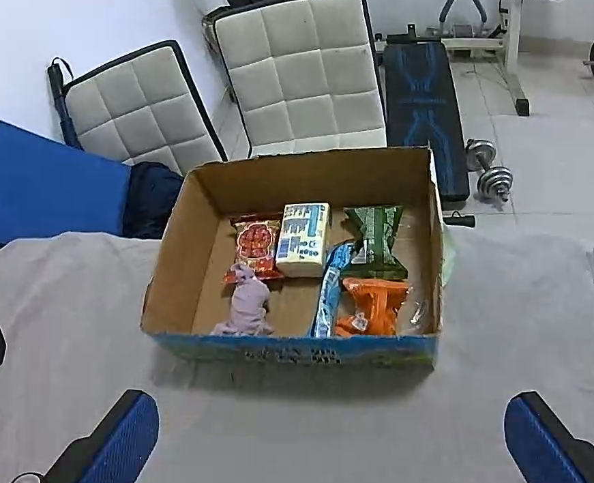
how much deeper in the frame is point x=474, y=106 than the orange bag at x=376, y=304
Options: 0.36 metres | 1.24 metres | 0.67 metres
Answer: 1.24 metres
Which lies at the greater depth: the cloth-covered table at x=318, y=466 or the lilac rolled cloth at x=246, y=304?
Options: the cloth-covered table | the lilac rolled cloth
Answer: the lilac rolled cloth
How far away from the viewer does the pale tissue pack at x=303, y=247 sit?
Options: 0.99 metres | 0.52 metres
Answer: 0.52 metres
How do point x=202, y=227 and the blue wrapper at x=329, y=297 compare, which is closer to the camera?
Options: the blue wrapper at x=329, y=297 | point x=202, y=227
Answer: the blue wrapper at x=329, y=297
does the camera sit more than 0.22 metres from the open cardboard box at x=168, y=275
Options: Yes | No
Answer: Yes
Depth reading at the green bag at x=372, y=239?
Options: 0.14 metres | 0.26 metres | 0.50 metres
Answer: 0.50 metres
